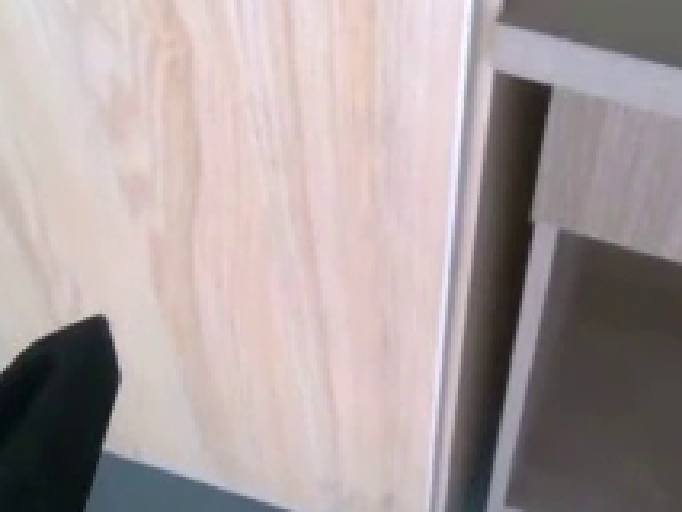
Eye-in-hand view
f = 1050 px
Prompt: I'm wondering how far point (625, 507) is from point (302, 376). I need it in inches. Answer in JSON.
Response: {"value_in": 14.4}

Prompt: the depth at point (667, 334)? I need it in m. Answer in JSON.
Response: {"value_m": 1.073}

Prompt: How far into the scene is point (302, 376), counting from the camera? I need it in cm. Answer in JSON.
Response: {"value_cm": 80.5}

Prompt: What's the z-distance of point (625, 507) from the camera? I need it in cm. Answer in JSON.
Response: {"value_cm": 96.3}

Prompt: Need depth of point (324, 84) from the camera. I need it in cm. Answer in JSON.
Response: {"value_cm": 56.7}

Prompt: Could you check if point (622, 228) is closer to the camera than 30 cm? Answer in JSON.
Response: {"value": false}

